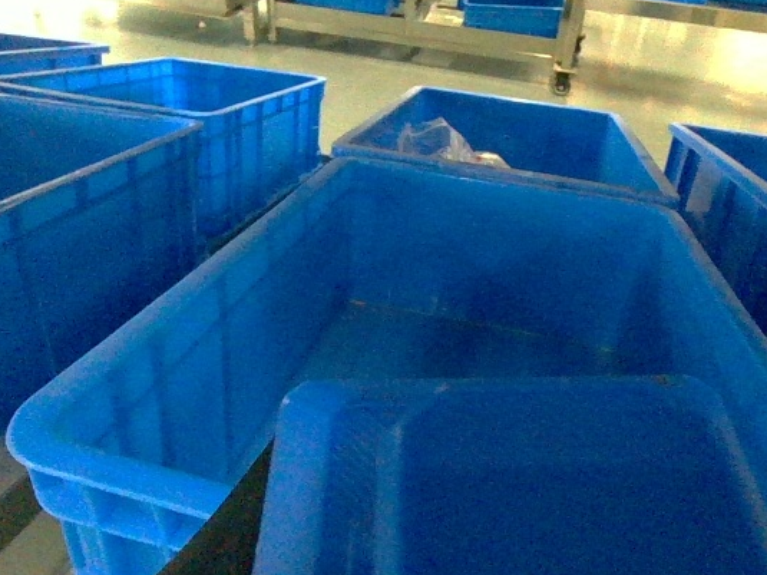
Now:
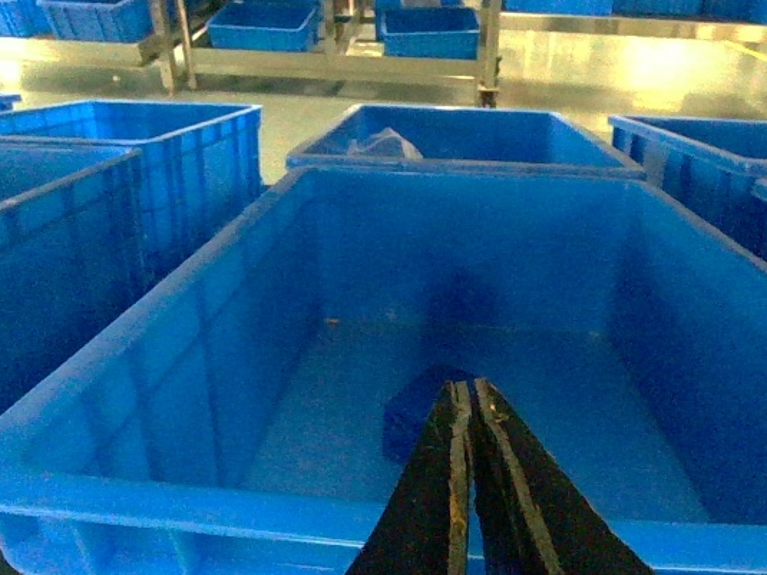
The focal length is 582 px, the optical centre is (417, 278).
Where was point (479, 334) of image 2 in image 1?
[493, 335]
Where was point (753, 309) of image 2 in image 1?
[729, 363]
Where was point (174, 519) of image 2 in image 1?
[153, 497]
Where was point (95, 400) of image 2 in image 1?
[118, 380]
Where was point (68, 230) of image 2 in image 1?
[129, 197]
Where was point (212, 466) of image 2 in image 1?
[221, 432]
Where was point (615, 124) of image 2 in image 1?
[675, 133]
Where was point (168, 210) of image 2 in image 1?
[225, 178]
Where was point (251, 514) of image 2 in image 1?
[211, 501]
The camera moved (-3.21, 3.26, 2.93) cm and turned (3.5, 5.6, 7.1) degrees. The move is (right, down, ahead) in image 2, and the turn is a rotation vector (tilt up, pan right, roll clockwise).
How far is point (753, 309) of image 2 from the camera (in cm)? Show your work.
Match in image 1: (729, 363)
Lens distortion: small
With the camera's turn undone = (729, 363) rotated by (-3.5, -5.6, -7.1) degrees = (671, 360)
Disparity in x = 671 − 753 = -82 px
Pixels from centre = 671 − 417 = 254 px
Depth = (focal length × move right − pixels from centre × move ahead) / disparity = (582 × (-3.21) − 254 × 2.93) / (-82) = (-1868.22 − 744.22) / (-82) = -2612.44 / (-82) = 31.9 cm
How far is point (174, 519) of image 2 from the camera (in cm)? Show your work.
Match in image 1: (153, 497)
Lens distortion: small
With the camera's turn undone = (153, 497) rotated by (-3.5, -5.6, -7.1) degrees = (107, 588)
Disparity in y = 588 − 519 = 69 px
Pixels from centre = 588 − 278 = 310 px
Depth = (focal length × move down − pixels from centre × move ahead) / disparity = (582 × 3.26 − 310 × 2.93) / 69 = (1897.32 − 908.3) / 69 = 989.02 / 69 = 14.3 cm
